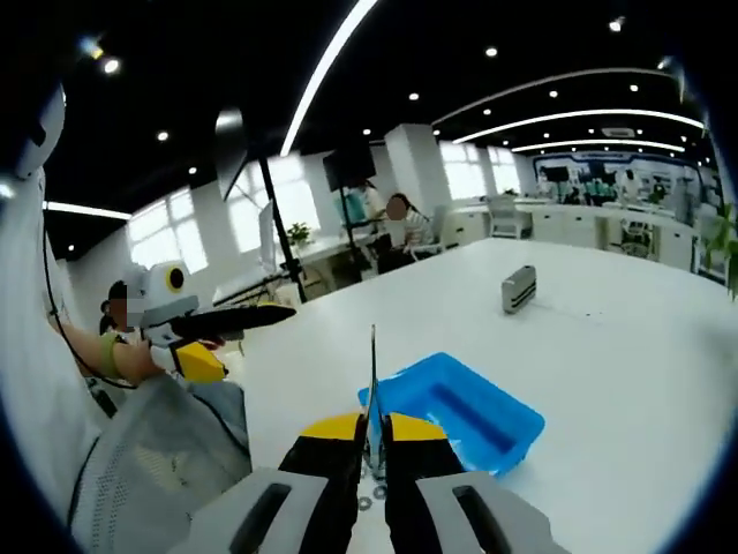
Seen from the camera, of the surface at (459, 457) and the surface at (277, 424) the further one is the surface at (277, 424).
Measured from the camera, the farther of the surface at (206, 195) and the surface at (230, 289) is the surface at (206, 195).
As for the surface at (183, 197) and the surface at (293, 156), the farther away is the surface at (293, 156).
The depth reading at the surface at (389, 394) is 269mm.
